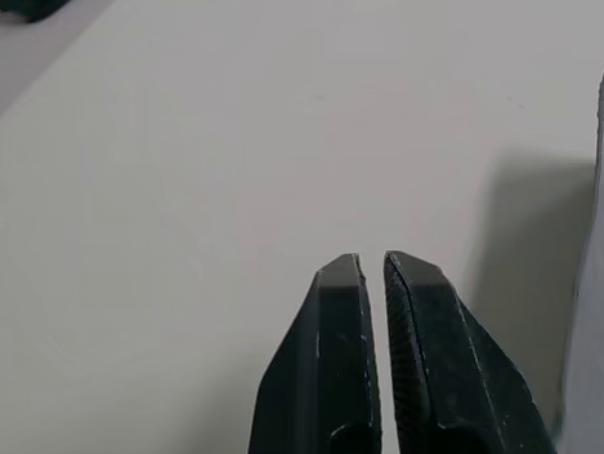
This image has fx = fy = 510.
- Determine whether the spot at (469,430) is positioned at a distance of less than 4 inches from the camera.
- Yes
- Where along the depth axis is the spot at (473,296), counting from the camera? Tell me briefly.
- From the lens, the spot at (473,296) is about 6.5 inches away.
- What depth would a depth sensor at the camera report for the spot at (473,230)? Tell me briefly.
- The camera sees the spot at (473,230) at a depth of 7.1 inches.
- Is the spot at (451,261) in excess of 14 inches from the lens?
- No
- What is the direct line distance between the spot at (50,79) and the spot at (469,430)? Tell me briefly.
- Straight-line distance, the spot at (50,79) to the spot at (469,430): 14.7 inches.
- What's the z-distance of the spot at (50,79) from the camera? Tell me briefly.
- The spot at (50,79) has a depth from the camera of 13.9 inches.
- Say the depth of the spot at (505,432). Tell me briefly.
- The distance between the lens and the spot at (505,432) is 2.3 inches.
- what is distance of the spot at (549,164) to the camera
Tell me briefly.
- From the viewpoint of this photo, the spot at (549,164) is 7.4 inches away.
